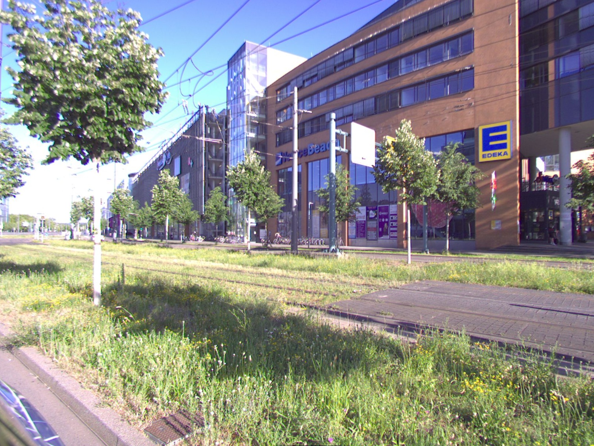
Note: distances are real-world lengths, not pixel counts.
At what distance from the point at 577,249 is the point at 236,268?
24.9m

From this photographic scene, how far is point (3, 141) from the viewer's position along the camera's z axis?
14.6 m

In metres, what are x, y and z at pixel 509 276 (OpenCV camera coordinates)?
(6.92, 1.68, 11.70)

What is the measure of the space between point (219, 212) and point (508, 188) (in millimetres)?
32438

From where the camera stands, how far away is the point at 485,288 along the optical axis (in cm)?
1049

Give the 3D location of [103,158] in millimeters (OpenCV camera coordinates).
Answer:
(-3311, -1081, 6506)

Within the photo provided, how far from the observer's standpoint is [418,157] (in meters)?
15.0

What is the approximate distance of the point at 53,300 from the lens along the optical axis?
711 cm

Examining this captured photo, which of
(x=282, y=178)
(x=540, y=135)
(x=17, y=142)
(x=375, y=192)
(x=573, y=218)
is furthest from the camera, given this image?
(x=282, y=178)

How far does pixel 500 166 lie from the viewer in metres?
29.7

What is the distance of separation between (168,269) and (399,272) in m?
10.4

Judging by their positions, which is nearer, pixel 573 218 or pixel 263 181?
pixel 263 181

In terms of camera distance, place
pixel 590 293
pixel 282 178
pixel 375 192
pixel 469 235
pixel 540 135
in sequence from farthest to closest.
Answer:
1. pixel 282 178
2. pixel 375 192
3. pixel 469 235
4. pixel 540 135
5. pixel 590 293

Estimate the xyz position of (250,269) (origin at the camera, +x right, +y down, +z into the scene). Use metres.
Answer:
(-2.09, 2.02, 16.69)

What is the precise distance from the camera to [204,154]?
218 feet

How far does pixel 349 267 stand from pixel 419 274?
12.9 feet

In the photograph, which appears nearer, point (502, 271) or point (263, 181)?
point (502, 271)

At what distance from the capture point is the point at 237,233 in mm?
58029

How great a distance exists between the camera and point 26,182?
622 inches

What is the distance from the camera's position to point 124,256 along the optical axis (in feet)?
85.3

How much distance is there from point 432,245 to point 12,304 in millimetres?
32438

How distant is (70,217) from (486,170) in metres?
55.3

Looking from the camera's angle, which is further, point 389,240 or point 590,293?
point 389,240
